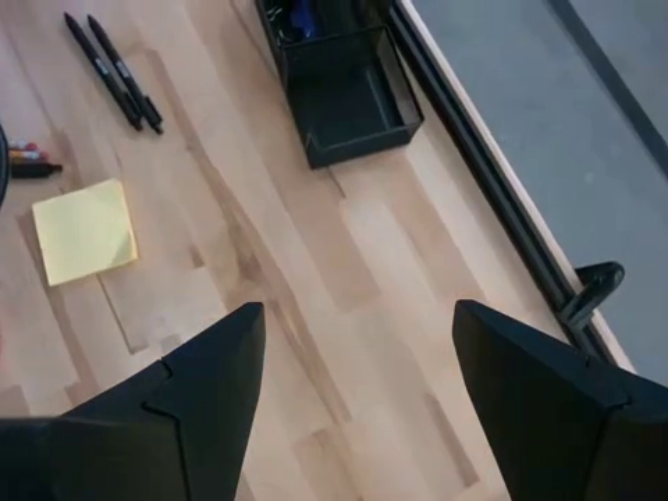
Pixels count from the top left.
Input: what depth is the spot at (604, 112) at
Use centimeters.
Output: ~146.6 cm
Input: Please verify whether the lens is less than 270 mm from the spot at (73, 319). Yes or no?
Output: no
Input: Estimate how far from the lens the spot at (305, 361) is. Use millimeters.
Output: ~395 mm
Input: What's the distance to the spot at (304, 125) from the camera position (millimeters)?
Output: ~432 mm
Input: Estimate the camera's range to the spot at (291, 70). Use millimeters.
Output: ~429 mm
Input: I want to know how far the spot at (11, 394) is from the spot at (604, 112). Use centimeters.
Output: ~168.0 cm
